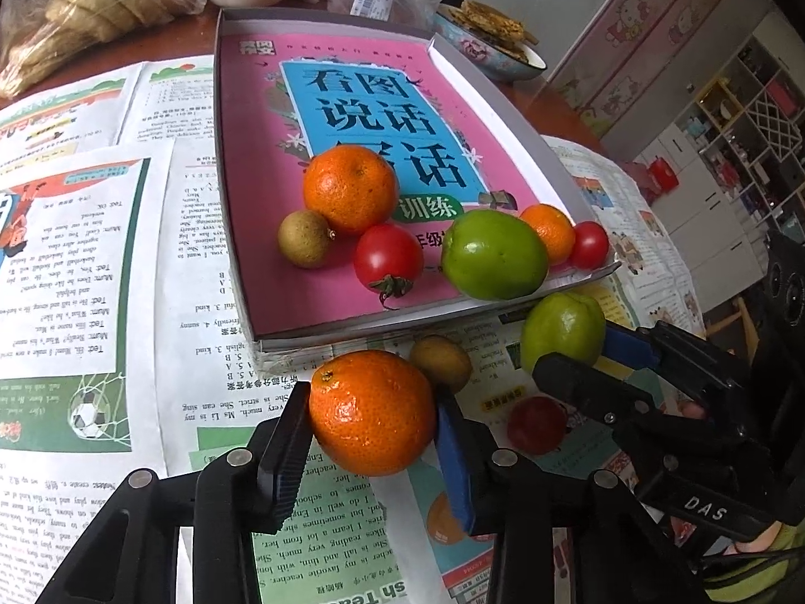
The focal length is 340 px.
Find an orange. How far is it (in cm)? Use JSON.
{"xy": [372, 408], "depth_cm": 9.6}
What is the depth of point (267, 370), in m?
0.12
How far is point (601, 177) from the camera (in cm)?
33.7
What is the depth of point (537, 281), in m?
0.14
